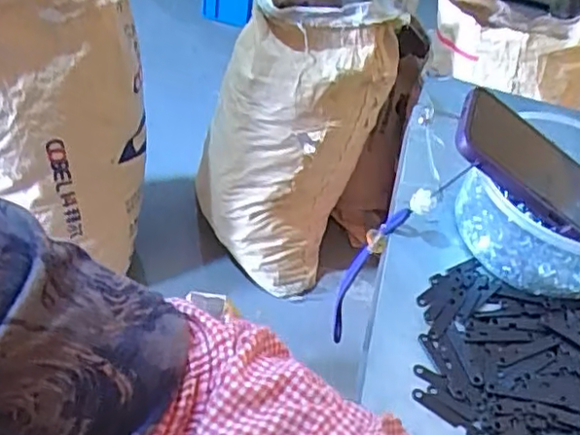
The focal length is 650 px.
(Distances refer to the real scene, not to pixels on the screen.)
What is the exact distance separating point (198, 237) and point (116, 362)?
4.555 feet

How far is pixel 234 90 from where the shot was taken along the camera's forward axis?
125.2cm

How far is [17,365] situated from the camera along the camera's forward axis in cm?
26.4

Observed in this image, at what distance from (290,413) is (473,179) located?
0.898 feet

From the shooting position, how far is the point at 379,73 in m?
1.234

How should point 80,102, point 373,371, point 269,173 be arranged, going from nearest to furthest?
point 373,371 < point 80,102 < point 269,173

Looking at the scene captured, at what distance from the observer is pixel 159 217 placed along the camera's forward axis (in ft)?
5.538

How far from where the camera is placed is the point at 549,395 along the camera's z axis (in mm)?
419

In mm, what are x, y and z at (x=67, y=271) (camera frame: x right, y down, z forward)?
(-97, 23, 290)

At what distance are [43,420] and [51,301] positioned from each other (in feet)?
0.165

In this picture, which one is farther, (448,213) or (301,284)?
(301,284)

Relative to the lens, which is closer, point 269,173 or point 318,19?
point 318,19

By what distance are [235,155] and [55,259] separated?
1.039 m

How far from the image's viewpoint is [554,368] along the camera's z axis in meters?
0.436

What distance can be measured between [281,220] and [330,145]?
202mm

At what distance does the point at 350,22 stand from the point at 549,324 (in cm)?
79.1

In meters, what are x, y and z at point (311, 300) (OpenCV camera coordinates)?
(0.051, 0.193, 1.523)

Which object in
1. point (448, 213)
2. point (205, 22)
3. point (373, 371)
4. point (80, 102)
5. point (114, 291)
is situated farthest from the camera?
point (205, 22)

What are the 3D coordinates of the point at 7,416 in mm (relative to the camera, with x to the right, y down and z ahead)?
(-115, 81, 271)

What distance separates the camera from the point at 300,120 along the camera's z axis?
4.053 ft

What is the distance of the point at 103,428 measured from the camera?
28.9 centimetres

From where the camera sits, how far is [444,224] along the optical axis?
52.4 centimetres

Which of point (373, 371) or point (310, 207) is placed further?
point (310, 207)
